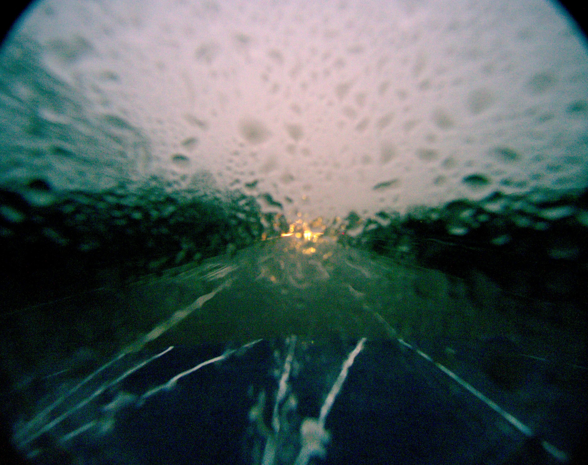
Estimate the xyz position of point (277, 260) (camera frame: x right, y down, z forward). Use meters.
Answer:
(-1.09, 1.63, 12.94)

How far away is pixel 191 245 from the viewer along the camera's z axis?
22.1 m

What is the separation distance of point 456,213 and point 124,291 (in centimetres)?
3985

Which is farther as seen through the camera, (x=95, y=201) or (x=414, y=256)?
(x=414, y=256)

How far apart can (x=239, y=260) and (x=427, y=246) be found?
10814 millimetres

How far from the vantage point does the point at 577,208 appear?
18.5 metres

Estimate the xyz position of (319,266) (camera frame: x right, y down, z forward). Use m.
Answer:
(1.21, 1.59, 10.40)

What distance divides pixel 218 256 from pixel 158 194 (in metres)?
48.9

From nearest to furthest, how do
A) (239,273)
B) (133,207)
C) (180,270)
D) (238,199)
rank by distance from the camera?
1. (239,273)
2. (180,270)
3. (133,207)
4. (238,199)

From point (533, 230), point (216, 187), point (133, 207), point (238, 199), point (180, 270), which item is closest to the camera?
point (180, 270)

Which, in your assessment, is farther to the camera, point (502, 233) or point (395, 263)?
point (502, 233)

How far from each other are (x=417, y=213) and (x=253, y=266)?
123ft

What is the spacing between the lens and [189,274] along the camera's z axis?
934cm

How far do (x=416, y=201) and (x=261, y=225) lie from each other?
37998 mm

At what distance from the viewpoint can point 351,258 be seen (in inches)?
515

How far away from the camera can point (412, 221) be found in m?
38.4

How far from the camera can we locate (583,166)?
17402mm

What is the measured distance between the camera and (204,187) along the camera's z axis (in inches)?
2410

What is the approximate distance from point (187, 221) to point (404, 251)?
50698 millimetres

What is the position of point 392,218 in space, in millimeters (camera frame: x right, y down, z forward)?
(24868, -4100, 53023)

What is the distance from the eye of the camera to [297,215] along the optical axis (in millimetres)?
4022

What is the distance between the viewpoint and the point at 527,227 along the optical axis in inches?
721

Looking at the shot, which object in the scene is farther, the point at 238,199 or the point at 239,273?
the point at 238,199
